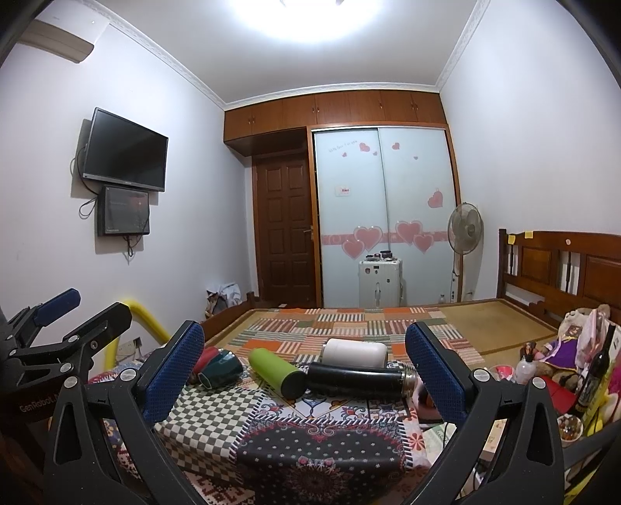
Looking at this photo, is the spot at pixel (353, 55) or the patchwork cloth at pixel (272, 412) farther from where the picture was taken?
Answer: spot at pixel (353, 55)
